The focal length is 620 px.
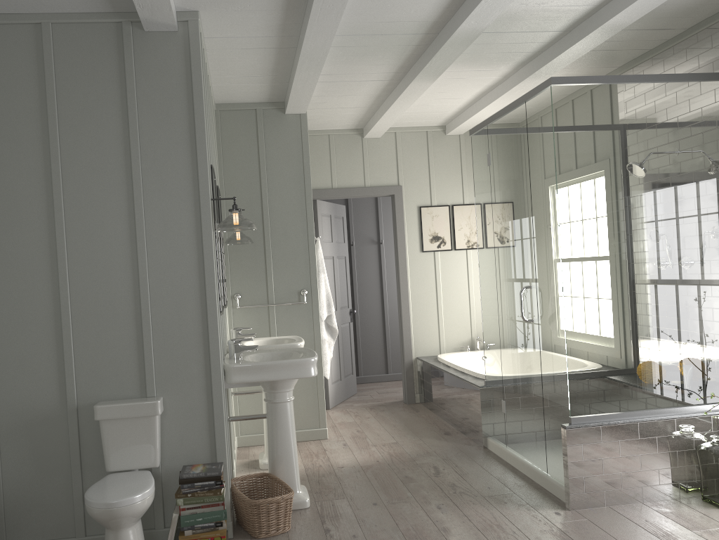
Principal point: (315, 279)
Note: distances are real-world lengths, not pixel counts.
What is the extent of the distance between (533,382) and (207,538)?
213 centimetres

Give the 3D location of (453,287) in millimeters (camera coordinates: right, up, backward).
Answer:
(1395, -76, -6312)

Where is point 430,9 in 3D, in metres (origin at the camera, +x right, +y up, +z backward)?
(0.63, 1.48, -3.41)

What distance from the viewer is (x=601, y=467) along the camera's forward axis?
3391 mm

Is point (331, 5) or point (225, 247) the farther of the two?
point (225, 247)

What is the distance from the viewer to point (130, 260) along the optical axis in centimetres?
323

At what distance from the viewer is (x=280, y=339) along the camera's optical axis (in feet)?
15.6

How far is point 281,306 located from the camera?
5.09m

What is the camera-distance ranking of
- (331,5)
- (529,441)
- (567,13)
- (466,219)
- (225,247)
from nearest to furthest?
(331,5)
(567,13)
(529,441)
(225,247)
(466,219)

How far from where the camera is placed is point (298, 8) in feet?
10.8

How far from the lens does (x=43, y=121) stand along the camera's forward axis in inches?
125

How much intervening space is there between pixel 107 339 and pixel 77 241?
1.74ft

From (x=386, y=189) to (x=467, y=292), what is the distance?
4.38ft

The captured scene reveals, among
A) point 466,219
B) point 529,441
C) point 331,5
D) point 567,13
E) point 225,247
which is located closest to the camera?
point 331,5

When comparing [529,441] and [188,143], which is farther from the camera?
[529,441]

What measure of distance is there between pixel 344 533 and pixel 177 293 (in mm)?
1535

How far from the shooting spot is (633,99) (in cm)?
345

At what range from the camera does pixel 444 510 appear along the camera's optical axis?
3492mm

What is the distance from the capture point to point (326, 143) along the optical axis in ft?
20.2

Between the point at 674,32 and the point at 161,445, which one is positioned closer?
the point at 161,445

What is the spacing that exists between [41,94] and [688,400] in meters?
3.88

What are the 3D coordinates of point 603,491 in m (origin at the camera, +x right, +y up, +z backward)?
(1.57, -1.16, -3.39)

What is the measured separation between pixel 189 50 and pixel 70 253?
48.3 inches
